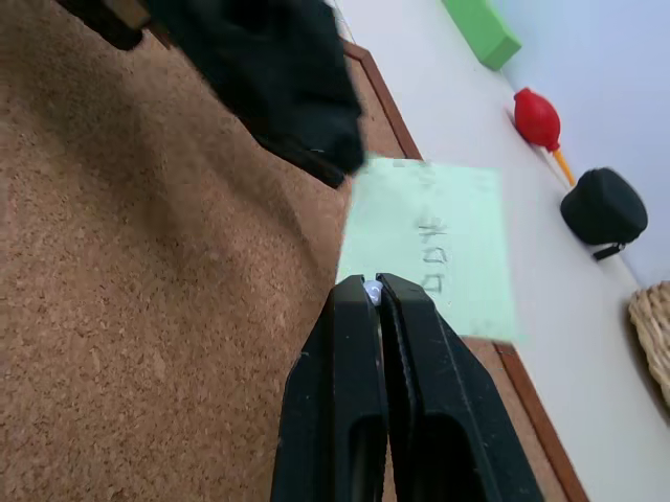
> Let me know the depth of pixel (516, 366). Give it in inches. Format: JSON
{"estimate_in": 10}
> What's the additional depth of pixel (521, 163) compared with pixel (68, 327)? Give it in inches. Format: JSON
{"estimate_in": 14}
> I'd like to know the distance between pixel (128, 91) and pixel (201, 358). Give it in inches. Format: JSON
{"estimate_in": 5}
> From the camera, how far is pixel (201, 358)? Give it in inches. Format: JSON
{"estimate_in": 5}
